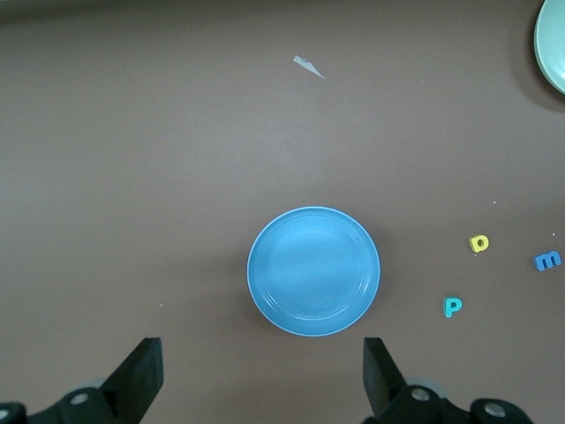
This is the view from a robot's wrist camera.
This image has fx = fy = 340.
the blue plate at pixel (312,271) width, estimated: 7.7 inches
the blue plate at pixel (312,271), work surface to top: 0.8 inches
